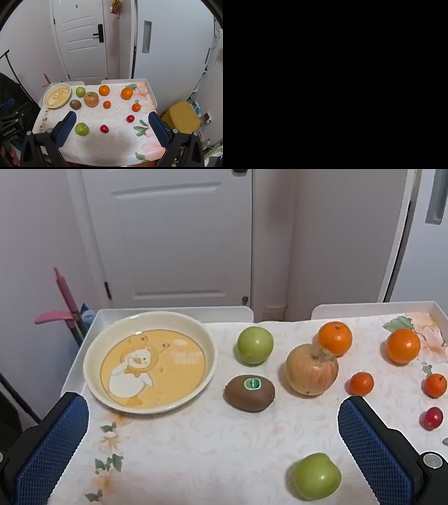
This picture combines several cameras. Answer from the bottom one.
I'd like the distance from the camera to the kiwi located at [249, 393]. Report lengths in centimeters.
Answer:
35.9 cm
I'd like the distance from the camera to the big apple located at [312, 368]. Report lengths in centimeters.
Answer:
35.3 cm
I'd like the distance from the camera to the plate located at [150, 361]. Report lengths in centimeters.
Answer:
44.3 cm
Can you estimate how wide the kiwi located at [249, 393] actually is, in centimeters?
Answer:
6.5 cm
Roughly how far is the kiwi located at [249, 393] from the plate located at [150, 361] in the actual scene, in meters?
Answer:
0.166 m
